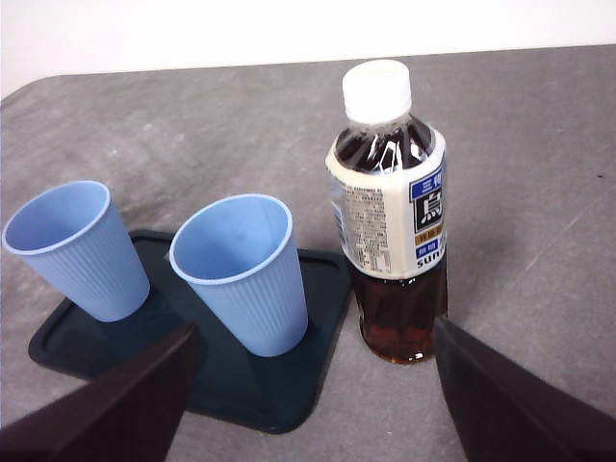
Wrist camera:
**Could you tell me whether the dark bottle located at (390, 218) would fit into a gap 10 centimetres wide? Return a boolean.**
True

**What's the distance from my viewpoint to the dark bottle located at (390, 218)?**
21 centimetres.

